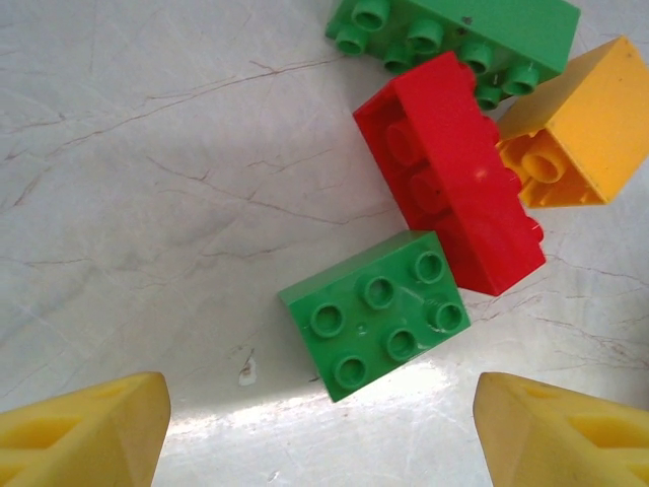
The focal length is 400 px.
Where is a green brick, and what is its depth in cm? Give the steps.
Location: (373, 315)
Opposite edges: (307, 346), (452, 274)
Apparent size = √((452 − 307)² + (346 − 274)²) = 162 px
Actual size ≈ 4.7 cm
Depth = focal length × actual size / apparent size = 400 × 4.7 / 162 = 11.6 cm
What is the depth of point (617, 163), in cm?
11.5
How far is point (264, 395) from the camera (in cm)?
12.5
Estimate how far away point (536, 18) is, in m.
0.106
